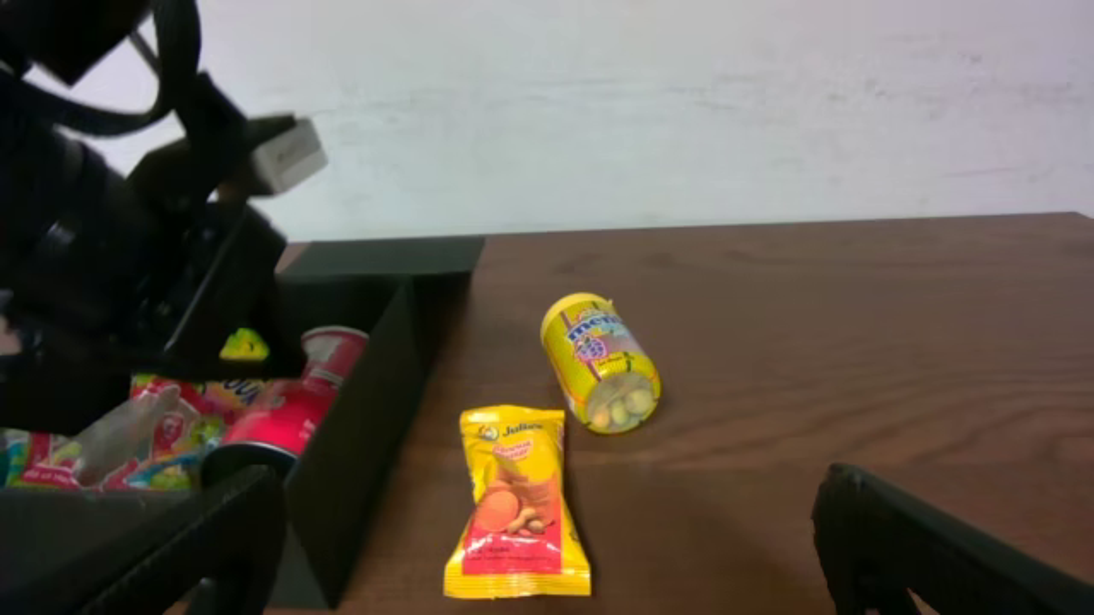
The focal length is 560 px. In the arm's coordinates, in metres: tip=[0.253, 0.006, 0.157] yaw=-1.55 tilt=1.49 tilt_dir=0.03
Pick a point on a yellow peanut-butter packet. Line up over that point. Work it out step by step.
Yellow peanut-butter packet: pixel (518, 557)
Spot straight below the gripper: below the picture
Offset right in the picture ~ -0.022 m
Offset up in the picture ~ 0.096 m
Picture right, in the arm's axes = (cos(yaw), sin(yaw)) = (cos(-1.55), sin(-1.55)) = (0.021, -1.000)
Picture up, in the arm's axes = (-sin(yaw), cos(yaw)) = (1.000, 0.021)
Move = offset right * picture right + offset up * picture up = -0.022 * (0.021, -1.000) + 0.096 * (1.000, 0.021) = (0.096, 0.024) m
Goal = tip + move = (0.253, 0.006) + (0.096, 0.024) = (0.349, 0.030) m
Length of the move = sqrt(0.096**2 + 0.024**2) = 0.099 m
Lined up before moving (within 0.02 m)? 0.099 >= 0.02, so no
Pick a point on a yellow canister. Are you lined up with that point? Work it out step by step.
Yellow canister: pixel (605, 369)
Spot straight below the gripper: below the picture
Offset right in the picture ~ 0.026 m
Offset up in the picture ~ 0.190 m
Picture right, in the arm's axes = (cos(yaw), sin(yaw)) = (cos(-1.55), sin(-1.55)) = (0.021, -1.000)
Picture up, in the arm's axes = (-sin(yaw), cos(yaw)) = (1.000, 0.021)
Move = offset right * picture right + offset up * picture up = 0.026 * (0.021, -1.000) + 0.190 * (1.000, 0.021) = (0.191, -0.022) m
Goal = tip + move = (0.253, 0.006) + (0.191, -0.022) = (0.444, -0.016) m
Length of the move = sqrt(0.191**2 + (-0.022)**2) = 0.192 m
Lined up (within 0.02 m)? 0.192 >= 0.02, so no
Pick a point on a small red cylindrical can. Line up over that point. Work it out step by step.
Small red cylindrical can: pixel (267, 436)
Spot straight below the gripper: below the picture
Offset right in the picture ~ -0.136 m
Offset up in the picture ~ 0.129 m
Picture right, in the arm's axes = (cos(yaw), sin(yaw)) = (cos(-1.55), sin(-1.55)) = (0.021, -1.000)
Picture up, in the arm's axes = (-sin(yaw), cos(yaw)) = (1.000, 0.021)
Move = offset right * picture right + offset up * picture up = -0.136 * (0.021, -1.000) + 0.129 * (1.000, 0.021) = (0.126, 0.139) m
Goal = tip + move = (0.253, 0.006) + (0.126, 0.139) = (0.379, 0.145) m
Length of the move = sqrt(0.126**2 + 0.139**2) = 0.188 m
Lined up before moving (within 0.02 m)? 0.188 >= 0.02, so no
